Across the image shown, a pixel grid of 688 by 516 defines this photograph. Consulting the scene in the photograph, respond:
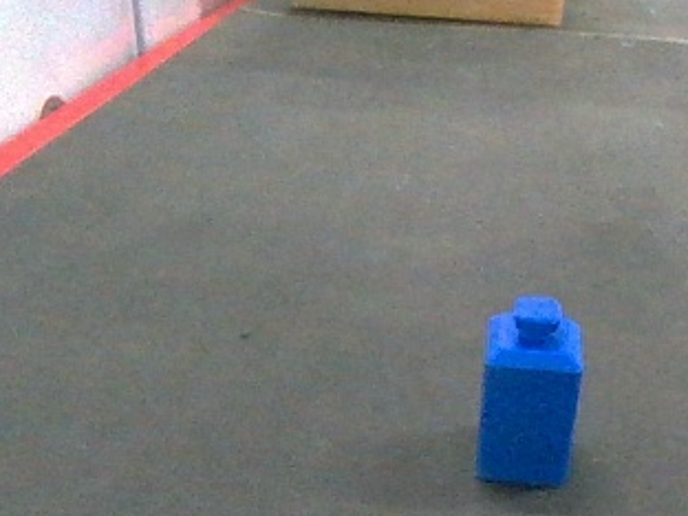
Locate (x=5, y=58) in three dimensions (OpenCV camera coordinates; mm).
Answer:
(-332, -194, 951)

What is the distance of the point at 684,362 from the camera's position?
1.755ft

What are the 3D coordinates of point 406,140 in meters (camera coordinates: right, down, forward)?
(0.064, -0.121, 0.941)

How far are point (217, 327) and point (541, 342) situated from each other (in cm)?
24.3

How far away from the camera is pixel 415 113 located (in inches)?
40.79

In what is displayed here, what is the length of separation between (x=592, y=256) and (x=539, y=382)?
29.9cm

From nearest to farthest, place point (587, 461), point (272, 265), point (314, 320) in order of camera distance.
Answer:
point (587, 461) < point (314, 320) < point (272, 265)

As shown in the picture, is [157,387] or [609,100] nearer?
[157,387]

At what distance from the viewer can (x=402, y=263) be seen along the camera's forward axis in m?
0.67

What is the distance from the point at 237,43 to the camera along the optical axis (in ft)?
4.40

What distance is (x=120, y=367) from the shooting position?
54.3cm

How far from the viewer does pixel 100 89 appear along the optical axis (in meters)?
1.10

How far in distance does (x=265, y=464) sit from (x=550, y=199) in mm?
433

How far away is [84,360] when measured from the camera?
0.55m

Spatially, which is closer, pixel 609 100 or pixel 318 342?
pixel 318 342

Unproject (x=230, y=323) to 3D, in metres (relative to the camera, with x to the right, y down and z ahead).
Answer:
(-0.074, 0.044, 0.591)

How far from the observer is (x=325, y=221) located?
745mm

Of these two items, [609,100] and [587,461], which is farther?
[609,100]

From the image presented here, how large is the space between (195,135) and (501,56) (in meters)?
0.55

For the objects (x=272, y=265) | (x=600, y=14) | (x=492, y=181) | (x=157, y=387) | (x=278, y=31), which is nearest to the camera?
(x=157, y=387)

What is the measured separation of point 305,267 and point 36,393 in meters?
0.22

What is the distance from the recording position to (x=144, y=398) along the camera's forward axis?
512mm

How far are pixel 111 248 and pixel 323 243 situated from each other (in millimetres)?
158
